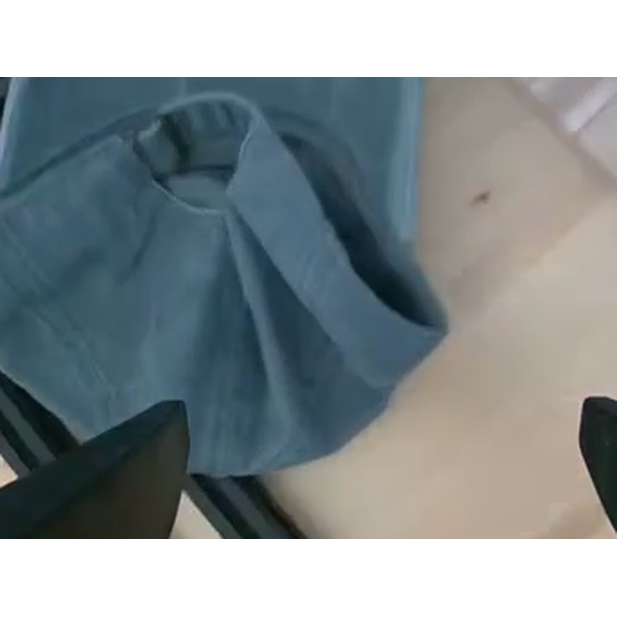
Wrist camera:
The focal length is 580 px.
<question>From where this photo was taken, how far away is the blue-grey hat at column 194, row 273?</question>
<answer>around 0.227 m</answer>
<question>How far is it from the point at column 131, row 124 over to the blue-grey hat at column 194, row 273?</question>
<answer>around 0.065 m</answer>
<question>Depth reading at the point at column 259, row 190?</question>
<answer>around 0.210 m</answer>
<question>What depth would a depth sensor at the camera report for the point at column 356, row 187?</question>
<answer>around 0.201 m</answer>
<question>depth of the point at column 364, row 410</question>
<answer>around 0.212 m</answer>
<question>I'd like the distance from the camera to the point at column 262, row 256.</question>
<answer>around 0.215 m</answer>
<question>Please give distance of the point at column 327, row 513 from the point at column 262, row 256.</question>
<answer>around 0.113 m</answer>
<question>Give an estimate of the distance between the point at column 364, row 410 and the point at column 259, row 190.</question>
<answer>around 0.089 m</answer>
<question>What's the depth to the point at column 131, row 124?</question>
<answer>around 0.233 m</answer>
